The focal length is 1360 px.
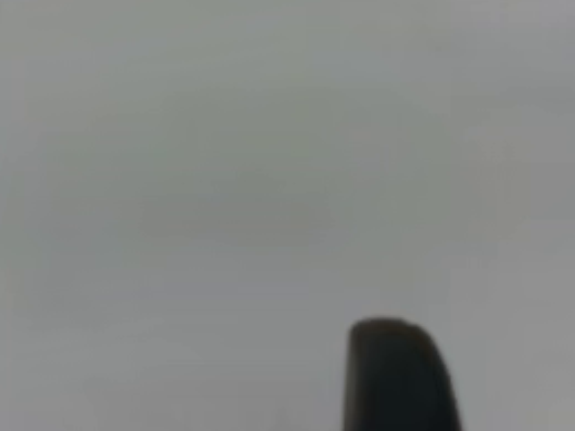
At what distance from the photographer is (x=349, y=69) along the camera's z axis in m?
0.49

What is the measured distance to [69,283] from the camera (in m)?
0.45

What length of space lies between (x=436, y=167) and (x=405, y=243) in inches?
1.22

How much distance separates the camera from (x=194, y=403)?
43.3 centimetres

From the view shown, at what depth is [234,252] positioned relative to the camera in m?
0.46

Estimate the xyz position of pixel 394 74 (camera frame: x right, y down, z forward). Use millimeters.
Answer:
(38, -50, 487)

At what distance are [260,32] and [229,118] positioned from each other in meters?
0.04

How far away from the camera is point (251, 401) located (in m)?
0.43

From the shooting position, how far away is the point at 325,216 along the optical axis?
0.46 metres

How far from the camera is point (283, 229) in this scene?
0.46 metres

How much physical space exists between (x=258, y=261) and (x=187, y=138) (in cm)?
5.2

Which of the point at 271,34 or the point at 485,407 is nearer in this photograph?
the point at 485,407

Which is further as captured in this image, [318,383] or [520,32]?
[520,32]

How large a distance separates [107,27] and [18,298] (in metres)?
0.11

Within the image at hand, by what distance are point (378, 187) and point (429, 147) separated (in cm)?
2.4

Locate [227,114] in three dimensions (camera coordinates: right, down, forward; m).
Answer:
(-0.021, -0.036, 0.478)

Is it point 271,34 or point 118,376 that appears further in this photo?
point 271,34

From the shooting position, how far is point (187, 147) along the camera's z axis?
1.549 feet

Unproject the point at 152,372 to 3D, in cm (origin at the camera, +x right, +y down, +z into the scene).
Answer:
(-4.3, 5.0, 43.7)

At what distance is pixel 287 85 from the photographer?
48.4cm

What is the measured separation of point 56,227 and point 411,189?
0.398 ft
